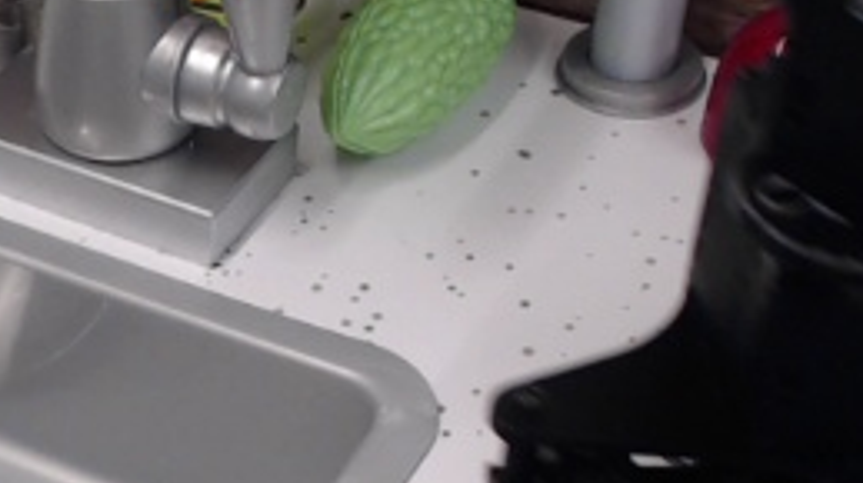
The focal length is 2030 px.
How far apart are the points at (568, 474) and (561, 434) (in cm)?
1.1
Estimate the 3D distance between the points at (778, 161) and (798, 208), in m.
0.008
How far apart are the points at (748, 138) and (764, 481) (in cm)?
6.5
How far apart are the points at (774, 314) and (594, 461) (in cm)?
4.5
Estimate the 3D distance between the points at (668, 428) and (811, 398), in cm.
2.4
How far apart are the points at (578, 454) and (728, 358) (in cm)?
2.9
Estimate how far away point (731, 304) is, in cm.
32.4
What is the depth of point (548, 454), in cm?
34.8
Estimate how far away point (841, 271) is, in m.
0.287
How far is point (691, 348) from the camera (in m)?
0.341
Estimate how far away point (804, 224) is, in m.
0.291
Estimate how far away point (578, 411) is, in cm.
33.1
